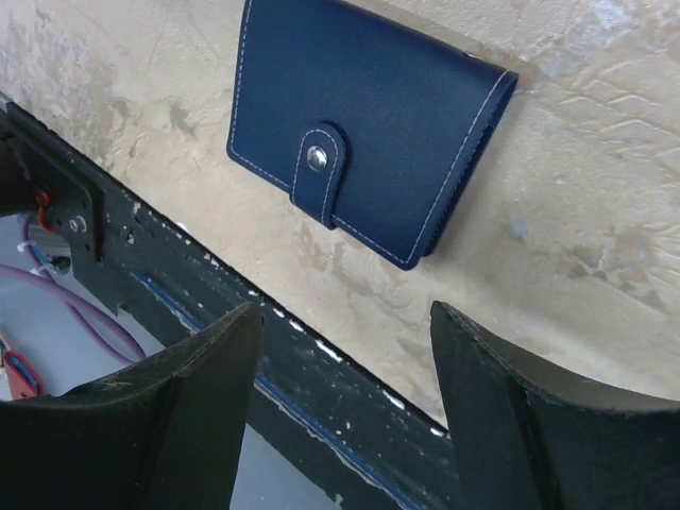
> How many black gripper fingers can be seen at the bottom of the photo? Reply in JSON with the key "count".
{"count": 2}
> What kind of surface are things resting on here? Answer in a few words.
A worn, stained, light-coloured surface
> How much distance separates the camera from the card holder at (372, 118)?
14.6 centimeters.
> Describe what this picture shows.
A dark blue wallet-like case with light stitching and a snap strap lies on a worn, pale surface with a dark edge, with two black gripper fingers in the foreground and some purple and red cables off to the left.
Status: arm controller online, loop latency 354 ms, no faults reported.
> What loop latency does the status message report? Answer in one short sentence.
The reported loop latency is 354 ms.
